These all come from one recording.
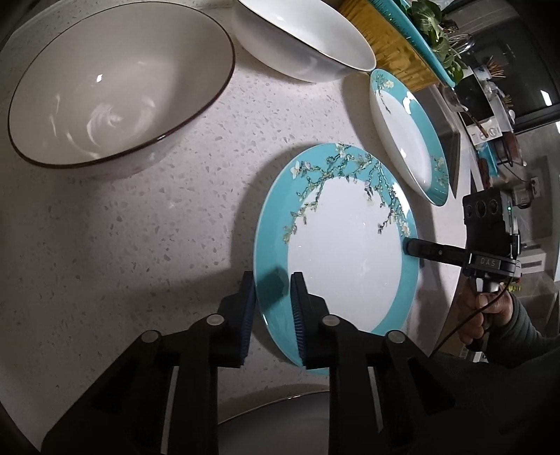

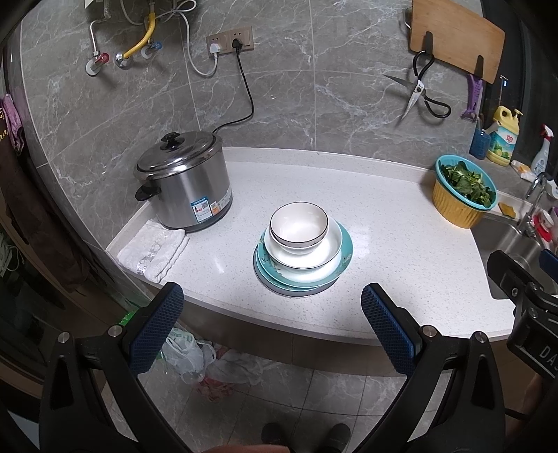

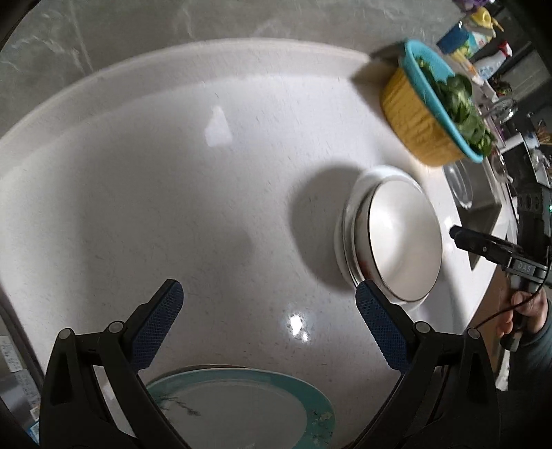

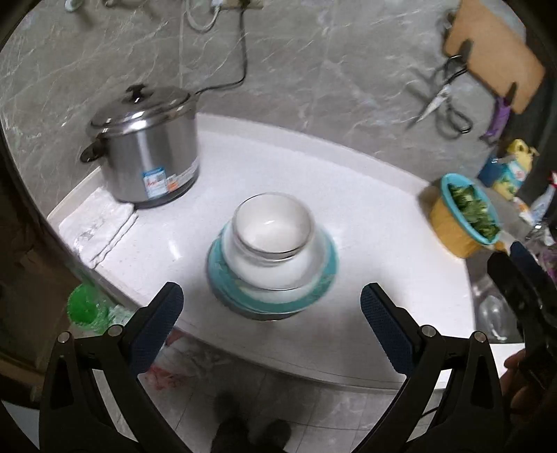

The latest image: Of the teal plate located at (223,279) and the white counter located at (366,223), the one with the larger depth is the white counter.
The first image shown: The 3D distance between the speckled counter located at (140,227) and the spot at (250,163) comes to 0.082 m.
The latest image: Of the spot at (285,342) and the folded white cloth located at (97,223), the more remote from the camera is the folded white cloth located at (97,223).
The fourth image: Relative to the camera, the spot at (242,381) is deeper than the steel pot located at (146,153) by 0.548 m.
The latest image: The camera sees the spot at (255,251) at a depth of 0.293 m.
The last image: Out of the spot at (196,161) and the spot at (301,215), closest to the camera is the spot at (301,215).
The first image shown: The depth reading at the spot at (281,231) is 0.132 m.
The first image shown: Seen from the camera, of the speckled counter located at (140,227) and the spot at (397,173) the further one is the spot at (397,173).
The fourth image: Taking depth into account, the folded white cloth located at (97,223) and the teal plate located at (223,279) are 0.331 m apart.
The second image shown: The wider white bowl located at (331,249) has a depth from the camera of 0.433 m.
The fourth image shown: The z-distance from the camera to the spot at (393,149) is 0.554 m.
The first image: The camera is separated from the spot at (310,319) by 0.078 m.
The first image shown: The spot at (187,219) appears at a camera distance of 0.119 m.
